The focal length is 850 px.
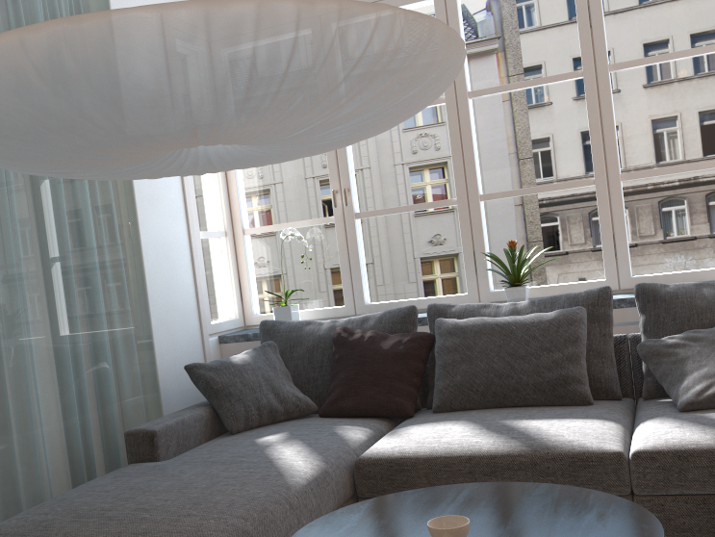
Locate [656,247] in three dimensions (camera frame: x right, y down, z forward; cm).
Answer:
(1922, -130, 5577)

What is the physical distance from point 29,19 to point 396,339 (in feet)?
6.76

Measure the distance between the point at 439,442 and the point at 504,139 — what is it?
57.9 metres

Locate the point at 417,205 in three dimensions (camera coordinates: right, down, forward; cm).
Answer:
(32, -33, 455)

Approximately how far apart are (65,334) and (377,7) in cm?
222

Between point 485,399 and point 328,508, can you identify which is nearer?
point 328,508

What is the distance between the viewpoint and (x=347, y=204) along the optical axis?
4.62 metres

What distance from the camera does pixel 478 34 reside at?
59.6 m

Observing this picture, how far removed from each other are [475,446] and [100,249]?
1.85 meters

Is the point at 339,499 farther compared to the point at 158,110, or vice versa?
the point at 339,499

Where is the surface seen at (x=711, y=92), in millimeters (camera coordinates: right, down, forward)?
(21712, -10754, 53761)

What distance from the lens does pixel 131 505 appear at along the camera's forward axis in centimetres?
262

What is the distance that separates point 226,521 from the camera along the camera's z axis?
7.88ft

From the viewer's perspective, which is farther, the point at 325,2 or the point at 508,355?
the point at 508,355

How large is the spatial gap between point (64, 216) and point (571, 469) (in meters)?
2.23

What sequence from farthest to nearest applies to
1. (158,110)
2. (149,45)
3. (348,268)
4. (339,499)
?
1. (348,268)
2. (339,499)
3. (158,110)
4. (149,45)

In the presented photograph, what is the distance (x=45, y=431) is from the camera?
325 cm

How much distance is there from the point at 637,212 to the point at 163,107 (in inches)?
2274

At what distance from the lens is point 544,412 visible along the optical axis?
336cm

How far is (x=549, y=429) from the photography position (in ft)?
10.1

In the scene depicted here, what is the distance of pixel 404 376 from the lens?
3720 millimetres

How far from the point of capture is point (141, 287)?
3987 mm

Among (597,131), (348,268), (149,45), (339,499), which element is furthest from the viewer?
(348,268)
